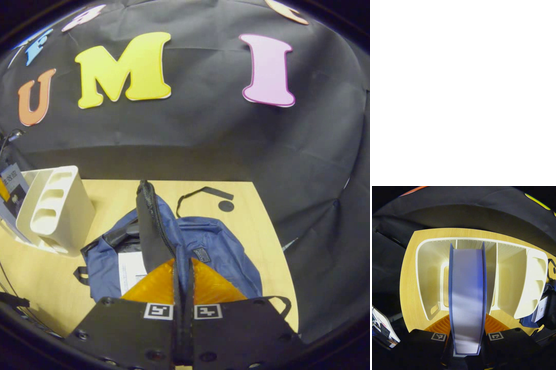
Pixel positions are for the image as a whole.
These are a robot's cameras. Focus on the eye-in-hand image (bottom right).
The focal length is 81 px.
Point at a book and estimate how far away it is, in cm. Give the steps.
Pixel: (467, 298)
Opposite edges: (448, 300), (486, 300)
Size in pixels = 486 - 448 = 38 px
Real size ≈ 4.5 cm
Depth = focal length * real size / size in pixels = 81 * 4.5 / 38 = 9.6 cm
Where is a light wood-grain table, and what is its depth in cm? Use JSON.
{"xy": [409, 288], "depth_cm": 28.1}
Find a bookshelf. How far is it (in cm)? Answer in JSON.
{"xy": [509, 288], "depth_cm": 22.3}
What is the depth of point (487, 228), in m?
0.291
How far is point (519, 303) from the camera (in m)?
0.163
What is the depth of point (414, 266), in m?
0.287
